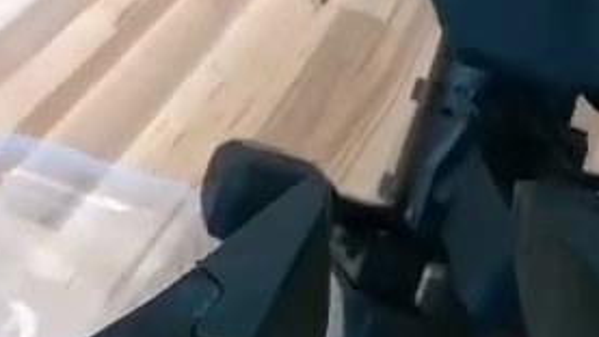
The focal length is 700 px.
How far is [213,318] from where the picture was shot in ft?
0.219

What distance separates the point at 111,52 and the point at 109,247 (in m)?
0.141

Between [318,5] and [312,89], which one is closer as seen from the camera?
[312,89]

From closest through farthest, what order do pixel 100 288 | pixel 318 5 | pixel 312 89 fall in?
pixel 100 288 → pixel 312 89 → pixel 318 5

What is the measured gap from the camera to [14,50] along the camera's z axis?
44.8 centimetres

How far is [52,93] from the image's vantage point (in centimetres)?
43.1

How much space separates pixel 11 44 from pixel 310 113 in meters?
0.192

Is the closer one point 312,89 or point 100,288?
point 100,288

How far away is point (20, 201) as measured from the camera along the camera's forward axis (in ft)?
1.265

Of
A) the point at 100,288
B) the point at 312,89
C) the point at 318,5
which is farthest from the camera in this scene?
the point at 318,5

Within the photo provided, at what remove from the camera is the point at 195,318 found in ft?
0.220

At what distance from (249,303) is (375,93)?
0.393 metres

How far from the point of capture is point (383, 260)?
0.243 meters

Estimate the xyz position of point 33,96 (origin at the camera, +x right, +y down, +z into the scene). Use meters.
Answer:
(-0.156, -0.044, 0.428)

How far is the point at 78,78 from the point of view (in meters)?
0.439

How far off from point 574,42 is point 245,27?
0.338 m

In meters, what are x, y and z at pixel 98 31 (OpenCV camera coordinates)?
(-0.130, -0.091, 0.465)

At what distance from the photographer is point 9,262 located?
36.5cm

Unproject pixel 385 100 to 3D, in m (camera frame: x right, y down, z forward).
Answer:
(0.057, -0.045, 0.451)

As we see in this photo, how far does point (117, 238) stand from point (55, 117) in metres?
0.091

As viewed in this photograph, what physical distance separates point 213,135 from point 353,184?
0.088m

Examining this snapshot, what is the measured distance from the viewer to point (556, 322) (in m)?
0.086
